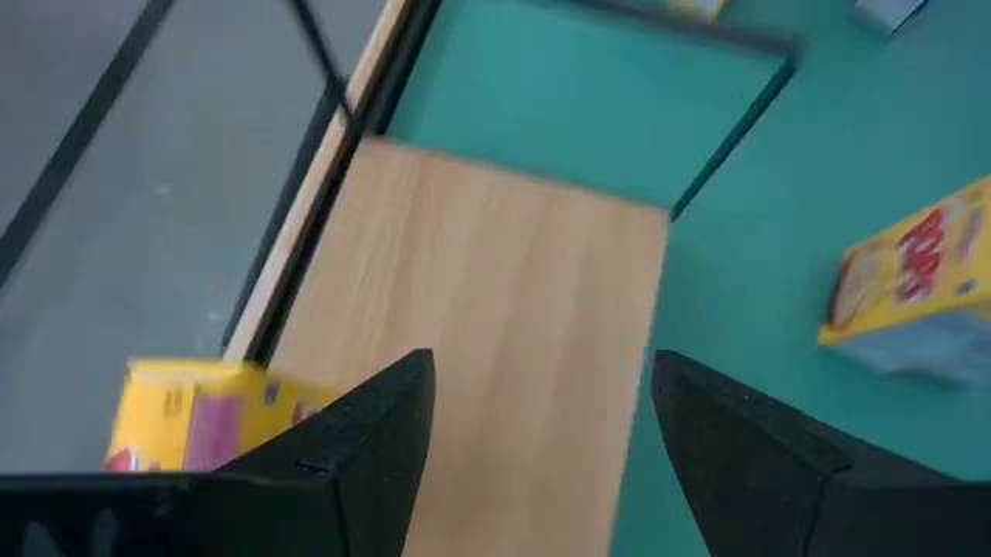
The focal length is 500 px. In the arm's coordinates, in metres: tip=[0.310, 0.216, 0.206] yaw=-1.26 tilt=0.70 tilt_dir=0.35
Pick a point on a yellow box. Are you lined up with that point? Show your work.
Yellow box: pixel (203, 416)
Going straight down, the gripper lands at: (531, 426)
Offset right in the image ≈ -0.100 m
Offset up in the image ≈ -0.006 m
Image right, in the arm's axes = (cos(yaw), sin(yaw)) = (cos(-1.26), sin(-1.26)) = (0.306, -0.952)
Image up, in the arm's axes = (-sin(yaw), cos(yaw)) = (0.952, 0.306)
Move = offset right × image right + offset up × image up = -0.100 × (0.306, -0.952) + (-0.006) × (0.952, 0.306) = (-0.036, 0.093) m
Goal = tip + move = (0.310, 0.216) + (-0.036, 0.093) = (0.274, 0.309) m
Distance to move = √((-0.036)² + 0.093²) = 0.100 m
Lined up (within 0.02 m)? 0.100 ≥ 0.02, so no
